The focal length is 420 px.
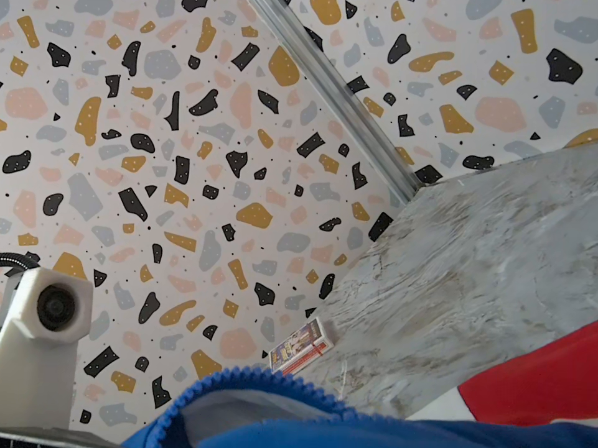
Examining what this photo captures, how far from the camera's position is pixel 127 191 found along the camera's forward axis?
64.0cm

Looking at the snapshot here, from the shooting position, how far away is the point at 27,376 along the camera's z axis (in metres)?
0.162

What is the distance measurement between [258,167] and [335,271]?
0.718 ft

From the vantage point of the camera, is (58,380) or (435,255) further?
(435,255)

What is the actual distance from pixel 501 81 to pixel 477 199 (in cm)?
14.0

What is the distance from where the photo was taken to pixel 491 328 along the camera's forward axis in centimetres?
42.3

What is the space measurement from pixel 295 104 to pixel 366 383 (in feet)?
1.589

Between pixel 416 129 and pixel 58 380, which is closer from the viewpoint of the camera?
pixel 58 380

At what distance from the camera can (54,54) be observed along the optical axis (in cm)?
61.8

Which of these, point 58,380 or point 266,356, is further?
point 266,356

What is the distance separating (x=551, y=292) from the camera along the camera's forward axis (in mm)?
418

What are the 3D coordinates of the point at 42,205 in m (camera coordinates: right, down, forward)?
(-0.396, -0.030, 0.579)

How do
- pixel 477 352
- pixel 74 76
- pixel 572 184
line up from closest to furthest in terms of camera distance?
pixel 477 352 → pixel 572 184 → pixel 74 76

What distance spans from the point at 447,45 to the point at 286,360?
0.444 metres

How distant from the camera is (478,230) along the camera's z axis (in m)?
0.568

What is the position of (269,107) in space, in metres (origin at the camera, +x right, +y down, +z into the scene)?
(-0.058, -0.190, 0.761)

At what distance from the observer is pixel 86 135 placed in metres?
0.623

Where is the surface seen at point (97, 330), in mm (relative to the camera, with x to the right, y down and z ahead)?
(-311, 156, 591)

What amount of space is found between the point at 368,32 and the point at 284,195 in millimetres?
260

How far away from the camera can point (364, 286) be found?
2.087 feet

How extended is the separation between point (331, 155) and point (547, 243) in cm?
39.5

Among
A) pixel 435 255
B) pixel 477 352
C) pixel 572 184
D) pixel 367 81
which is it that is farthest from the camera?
pixel 367 81

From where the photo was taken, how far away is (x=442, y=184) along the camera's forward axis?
74.5cm
